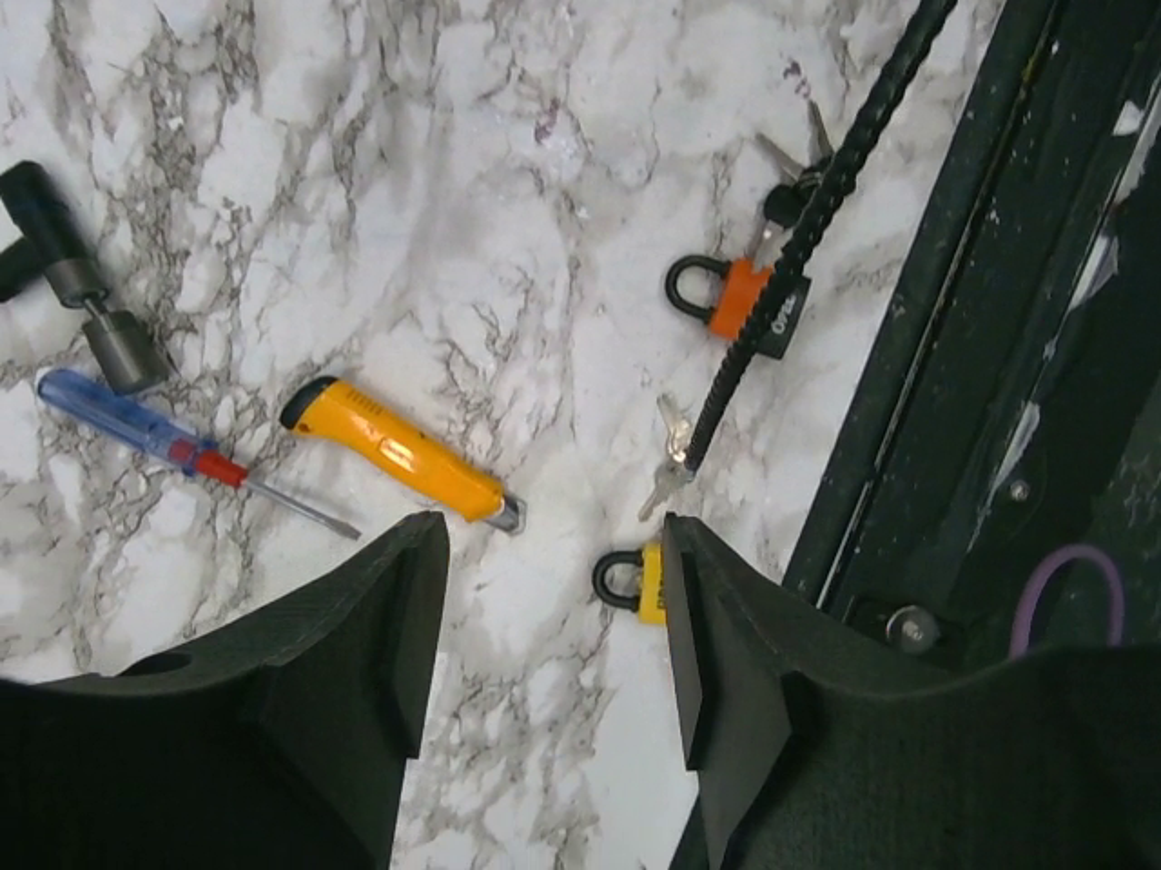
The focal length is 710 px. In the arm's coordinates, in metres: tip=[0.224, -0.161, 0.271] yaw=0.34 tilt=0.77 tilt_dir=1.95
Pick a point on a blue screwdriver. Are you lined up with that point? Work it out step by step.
Blue screwdriver: pixel (138, 426)
Going straight down, the gripper lands at: (589, 431)
Error right in the image: about -0.248 m
Error up in the image: about 0.004 m
Image right, in the arm's axes = (cos(yaw), sin(yaw)) = (cos(0.34), sin(0.34)) = (0.943, 0.333)
Image up, in the arm's axes = (-sin(yaw), cos(yaw)) = (-0.333, 0.943)
Move = error right * image right + error up * image up = -0.248 * (0.943, 0.333) + 0.004 * (-0.333, 0.943) = (-0.235, -0.079) m
Target = tip + move = (0.224, -0.161) + (-0.235, -0.079) = (-0.011, -0.240) m
Distance to move = sqrt((-0.235)^2 + (-0.079)^2) = 0.248 m
Lined up (within 0.02 m)? 0.248 >= 0.02, so no
